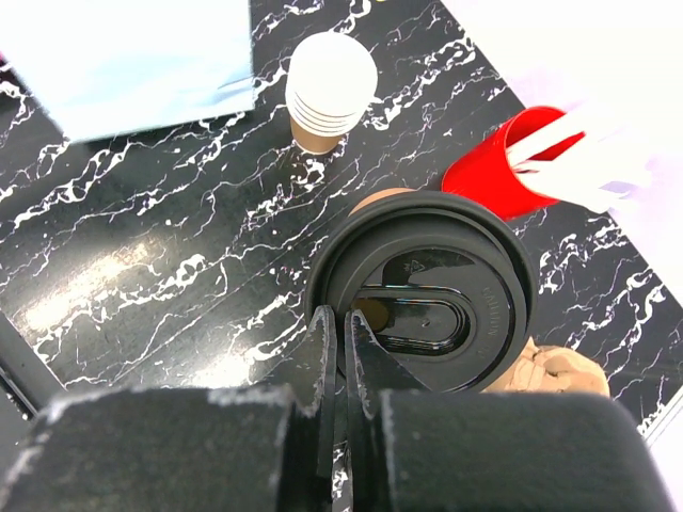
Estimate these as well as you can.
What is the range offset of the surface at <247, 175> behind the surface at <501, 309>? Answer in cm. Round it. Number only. 37
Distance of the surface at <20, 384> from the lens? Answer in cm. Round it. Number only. 45
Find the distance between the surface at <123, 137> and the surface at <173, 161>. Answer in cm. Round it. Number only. 7
